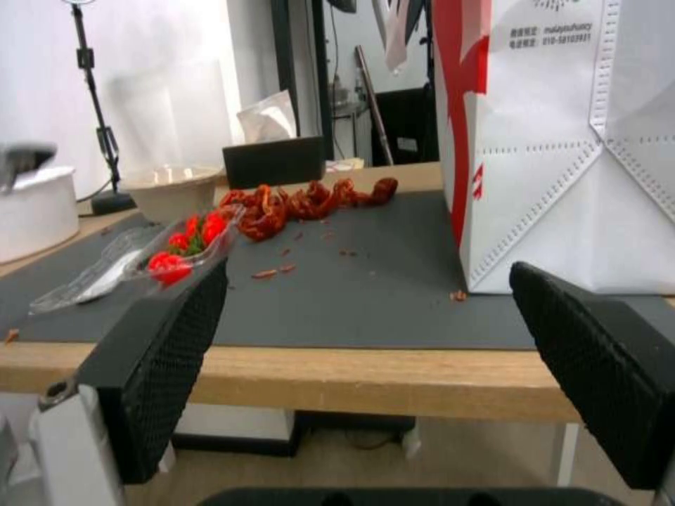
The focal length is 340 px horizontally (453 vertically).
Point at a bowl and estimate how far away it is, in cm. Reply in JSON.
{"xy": [167, 194], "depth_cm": 57.4}
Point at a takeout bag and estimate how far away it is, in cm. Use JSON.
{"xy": [556, 88], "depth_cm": 25.9}
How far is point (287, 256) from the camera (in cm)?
43.9
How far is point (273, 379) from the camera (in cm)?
25.8
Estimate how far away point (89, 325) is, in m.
0.356
